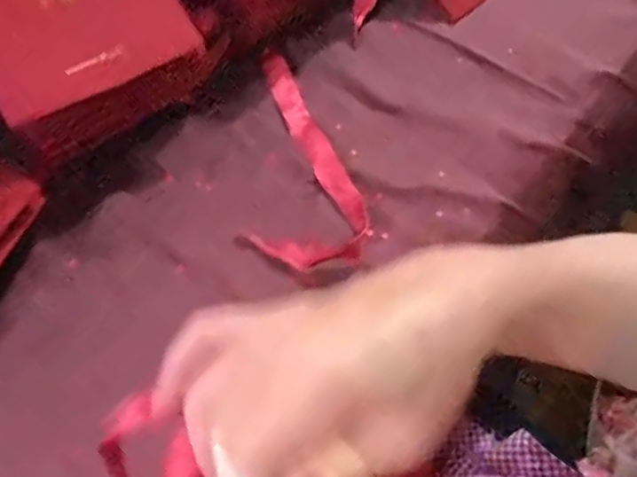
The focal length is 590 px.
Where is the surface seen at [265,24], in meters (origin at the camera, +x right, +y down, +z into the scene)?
(-0.043, -0.175, 0.482)

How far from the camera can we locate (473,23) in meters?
0.519

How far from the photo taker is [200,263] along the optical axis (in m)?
0.408

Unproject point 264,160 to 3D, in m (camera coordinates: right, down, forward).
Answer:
(-0.041, -0.060, 0.453)

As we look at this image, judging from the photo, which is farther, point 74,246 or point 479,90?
point 479,90

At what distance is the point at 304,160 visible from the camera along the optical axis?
0.450 m

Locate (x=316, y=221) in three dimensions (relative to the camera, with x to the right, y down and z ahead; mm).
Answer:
(-2, -12, 426)

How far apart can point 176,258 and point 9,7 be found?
202 millimetres

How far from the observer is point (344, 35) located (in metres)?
0.513

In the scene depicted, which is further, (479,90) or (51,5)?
(479,90)

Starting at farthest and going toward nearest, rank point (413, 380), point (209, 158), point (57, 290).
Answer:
1. point (209, 158)
2. point (57, 290)
3. point (413, 380)

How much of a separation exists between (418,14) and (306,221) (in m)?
0.235

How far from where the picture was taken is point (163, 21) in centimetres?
42.5

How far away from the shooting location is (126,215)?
42.3cm

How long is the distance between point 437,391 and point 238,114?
1.080ft

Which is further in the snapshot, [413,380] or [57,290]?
[57,290]

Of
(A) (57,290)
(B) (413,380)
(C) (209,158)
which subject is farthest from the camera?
(C) (209,158)

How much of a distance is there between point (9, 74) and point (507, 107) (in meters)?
0.364

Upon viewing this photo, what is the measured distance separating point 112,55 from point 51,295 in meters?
0.171

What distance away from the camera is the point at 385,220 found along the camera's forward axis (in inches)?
16.86

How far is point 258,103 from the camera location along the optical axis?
1.563ft

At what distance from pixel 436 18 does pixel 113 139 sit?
0.979 ft

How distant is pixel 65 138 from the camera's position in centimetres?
43.6
